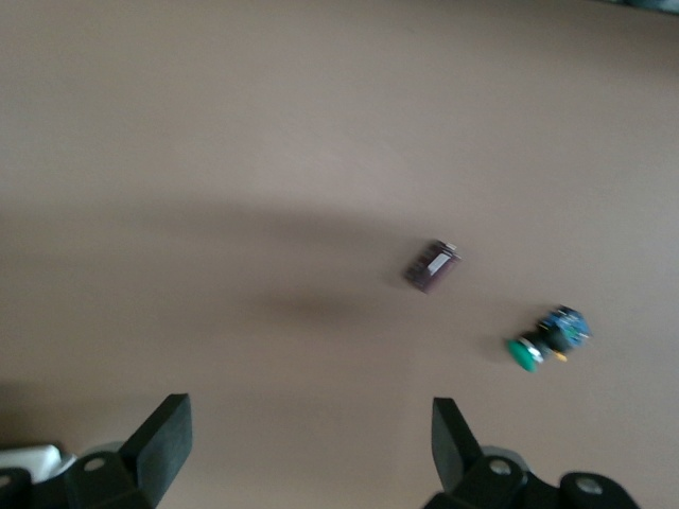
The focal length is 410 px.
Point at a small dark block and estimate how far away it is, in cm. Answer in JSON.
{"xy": [431, 266], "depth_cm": 42.0}
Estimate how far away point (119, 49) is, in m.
0.393
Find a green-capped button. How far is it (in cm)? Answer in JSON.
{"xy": [542, 340], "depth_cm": 43.8}
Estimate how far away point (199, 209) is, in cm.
42.1
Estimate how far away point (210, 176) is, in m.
0.416
